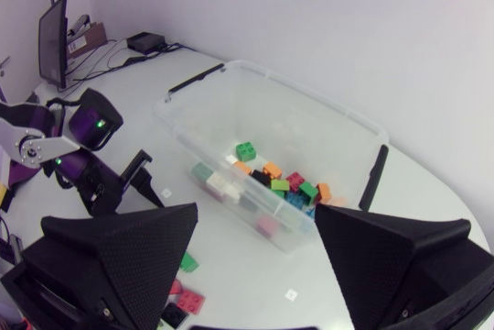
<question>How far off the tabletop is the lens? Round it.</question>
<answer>Approx. 34 cm.</answer>
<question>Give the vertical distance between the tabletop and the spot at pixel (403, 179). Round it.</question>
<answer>Approx. 0 cm.</answer>
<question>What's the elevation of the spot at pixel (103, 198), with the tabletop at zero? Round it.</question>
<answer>Approx. 12 cm.</answer>
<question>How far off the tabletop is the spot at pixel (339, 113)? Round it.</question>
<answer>Approx. 17 cm.</answer>
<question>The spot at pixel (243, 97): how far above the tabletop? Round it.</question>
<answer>Approx. 12 cm.</answer>
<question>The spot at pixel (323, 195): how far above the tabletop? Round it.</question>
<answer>Approx. 4 cm.</answer>
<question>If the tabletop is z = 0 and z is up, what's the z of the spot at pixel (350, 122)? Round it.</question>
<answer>Approx. 16 cm.</answer>
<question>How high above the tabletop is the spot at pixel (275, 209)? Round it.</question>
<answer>Approx. 17 cm.</answer>
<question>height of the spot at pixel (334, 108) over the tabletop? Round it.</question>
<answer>Approx. 17 cm.</answer>
